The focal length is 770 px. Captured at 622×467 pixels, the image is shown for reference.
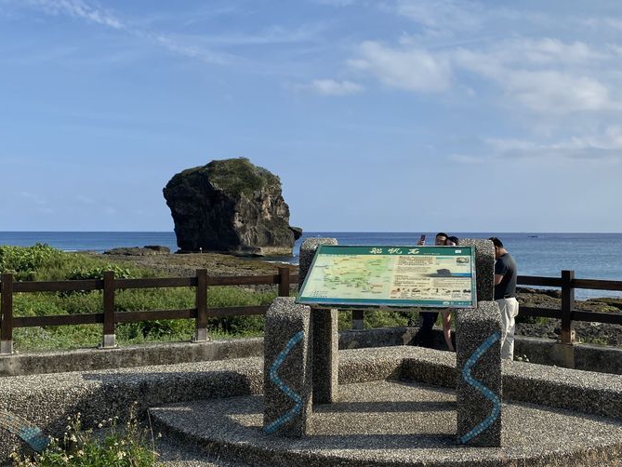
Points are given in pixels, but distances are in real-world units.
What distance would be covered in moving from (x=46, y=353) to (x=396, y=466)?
6.36 metres

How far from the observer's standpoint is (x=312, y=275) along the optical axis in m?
7.07

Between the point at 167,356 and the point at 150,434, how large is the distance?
4273mm

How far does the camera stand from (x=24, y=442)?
672 cm

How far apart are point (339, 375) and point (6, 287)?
4728mm

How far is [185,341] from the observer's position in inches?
445

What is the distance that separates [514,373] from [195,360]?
17.0 ft

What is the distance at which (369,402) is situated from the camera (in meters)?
7.55

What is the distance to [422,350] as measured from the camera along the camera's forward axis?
9187mm

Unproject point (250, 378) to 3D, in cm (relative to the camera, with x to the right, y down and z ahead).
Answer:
(-60, 146, 777)

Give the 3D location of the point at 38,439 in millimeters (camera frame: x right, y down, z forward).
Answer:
(-2320, 1763, 6731)

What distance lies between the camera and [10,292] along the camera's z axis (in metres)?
10.3

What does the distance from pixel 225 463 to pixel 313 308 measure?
5.82ft

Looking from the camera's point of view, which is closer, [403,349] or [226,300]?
[403,349]

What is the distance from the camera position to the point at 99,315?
10880mm

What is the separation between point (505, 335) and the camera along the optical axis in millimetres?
9920

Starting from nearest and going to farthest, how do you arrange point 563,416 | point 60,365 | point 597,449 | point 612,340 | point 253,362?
point 597,449
point 563,416
point 253,362
point 60,365
point 612,340

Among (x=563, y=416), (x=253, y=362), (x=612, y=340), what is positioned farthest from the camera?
(x=612, y=340)

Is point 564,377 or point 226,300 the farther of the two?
point 226,300

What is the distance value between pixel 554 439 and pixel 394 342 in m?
6.44

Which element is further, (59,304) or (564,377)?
(59,304)

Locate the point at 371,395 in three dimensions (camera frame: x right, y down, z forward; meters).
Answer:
(0.62, 1.67, 7.88)

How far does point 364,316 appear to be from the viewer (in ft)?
48.0
